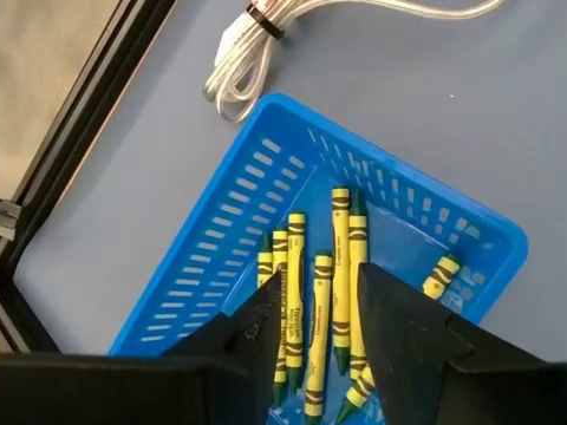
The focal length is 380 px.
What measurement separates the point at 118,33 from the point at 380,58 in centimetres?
17.6

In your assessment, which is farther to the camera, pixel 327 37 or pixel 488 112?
pixel 327 37

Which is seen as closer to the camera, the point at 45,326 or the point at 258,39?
the point at 258,39

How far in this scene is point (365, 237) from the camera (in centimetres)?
18.3

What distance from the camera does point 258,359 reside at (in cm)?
6.2

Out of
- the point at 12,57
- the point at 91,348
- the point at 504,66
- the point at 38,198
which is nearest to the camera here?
the point at 504,66

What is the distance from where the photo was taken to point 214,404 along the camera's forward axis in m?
0.04

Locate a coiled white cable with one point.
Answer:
[247,53]

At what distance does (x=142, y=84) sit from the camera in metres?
0.26

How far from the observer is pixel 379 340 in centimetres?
8.5

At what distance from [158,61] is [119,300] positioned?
6.35 inches

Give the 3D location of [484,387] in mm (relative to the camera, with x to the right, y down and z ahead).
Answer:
(26, 23, 50)

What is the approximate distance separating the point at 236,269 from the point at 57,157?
16.2cm

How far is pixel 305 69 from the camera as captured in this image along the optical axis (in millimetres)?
215

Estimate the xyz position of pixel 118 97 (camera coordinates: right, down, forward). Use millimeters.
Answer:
(-116, -81, 267)

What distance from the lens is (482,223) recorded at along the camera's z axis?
124 mm

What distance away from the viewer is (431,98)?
7.39 inches

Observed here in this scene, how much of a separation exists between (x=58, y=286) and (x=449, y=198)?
0.871ft
